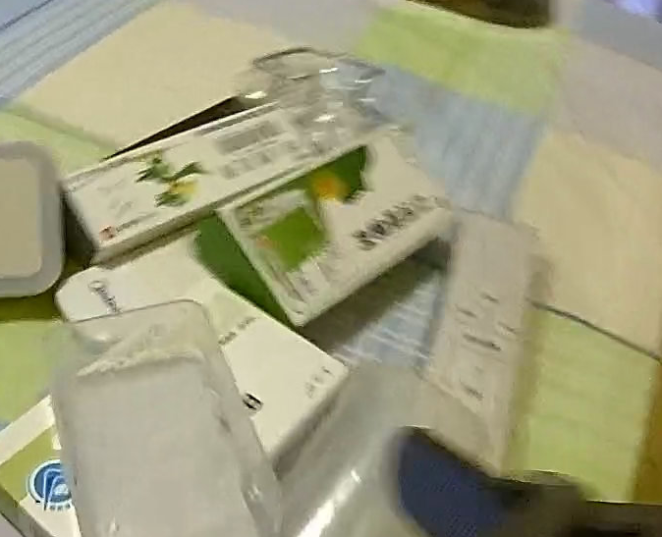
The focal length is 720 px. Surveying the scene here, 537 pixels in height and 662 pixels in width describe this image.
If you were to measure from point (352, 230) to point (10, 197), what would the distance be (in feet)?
0.463

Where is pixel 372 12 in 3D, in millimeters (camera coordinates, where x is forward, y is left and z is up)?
(545, -38, 196)

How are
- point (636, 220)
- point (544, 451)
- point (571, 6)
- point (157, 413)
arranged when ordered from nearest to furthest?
point (157, 413) < point (544, 451) < point (636, 220) < point (571, 6)

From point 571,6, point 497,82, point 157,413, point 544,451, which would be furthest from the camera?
point 571,6

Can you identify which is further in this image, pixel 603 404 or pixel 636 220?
pixel 636 220

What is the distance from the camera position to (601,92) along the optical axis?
51.6 cm

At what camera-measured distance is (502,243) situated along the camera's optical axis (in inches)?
13.48

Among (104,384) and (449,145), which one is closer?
(104,384)

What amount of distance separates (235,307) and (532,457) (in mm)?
133

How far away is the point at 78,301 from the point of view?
28.0 centimetres

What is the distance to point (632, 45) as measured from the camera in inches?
23.51

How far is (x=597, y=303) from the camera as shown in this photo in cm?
35.3

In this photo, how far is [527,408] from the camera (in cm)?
30.0

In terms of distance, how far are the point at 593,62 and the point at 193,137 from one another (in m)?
0.372

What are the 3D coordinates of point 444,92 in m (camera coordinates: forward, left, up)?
(0.472, -0.077, 0.114)

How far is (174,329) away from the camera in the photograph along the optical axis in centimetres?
26.3

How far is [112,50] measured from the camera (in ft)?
1.478

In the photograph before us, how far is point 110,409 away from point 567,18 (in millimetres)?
545

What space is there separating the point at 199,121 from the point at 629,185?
265 millimetres

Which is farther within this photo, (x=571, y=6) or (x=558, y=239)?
(x=571, y=6)

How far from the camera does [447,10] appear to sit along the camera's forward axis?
0.570 meters

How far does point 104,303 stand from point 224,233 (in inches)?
2.19

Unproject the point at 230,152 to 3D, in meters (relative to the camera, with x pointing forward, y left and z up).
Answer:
(0.338, 0.046, 0.054)
